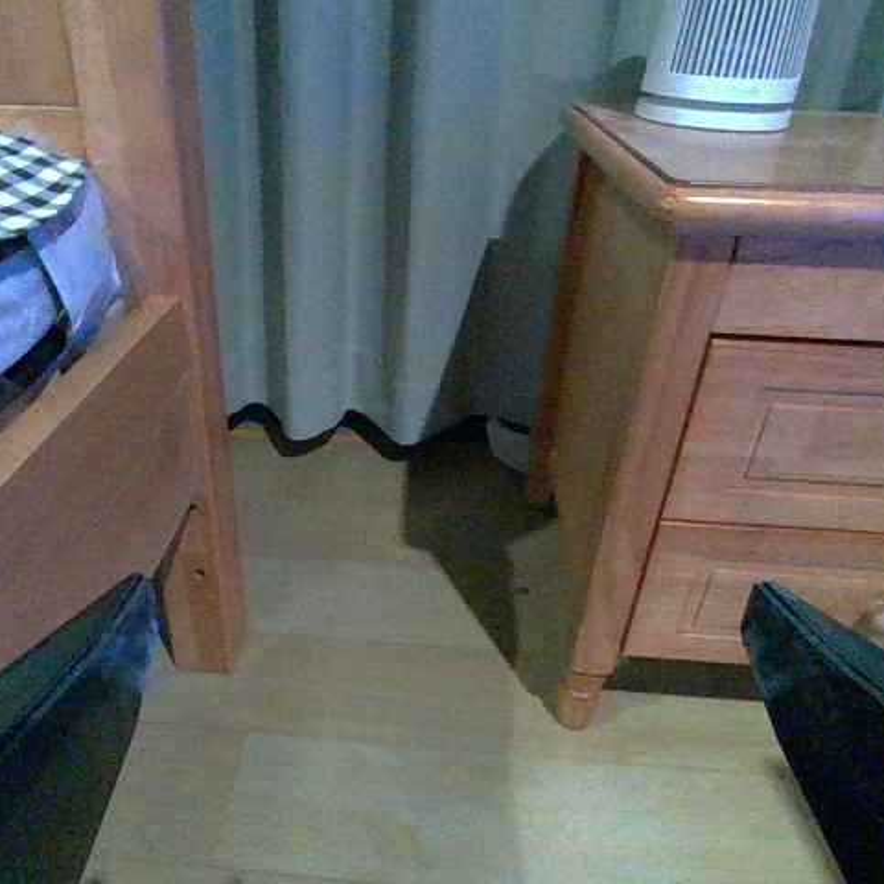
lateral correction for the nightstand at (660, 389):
right
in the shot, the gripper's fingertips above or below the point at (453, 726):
above
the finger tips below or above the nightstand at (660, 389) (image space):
below
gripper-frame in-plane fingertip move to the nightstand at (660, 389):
right 0.17 meters; down 0.13 meters
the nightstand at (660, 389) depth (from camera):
0.47 meters
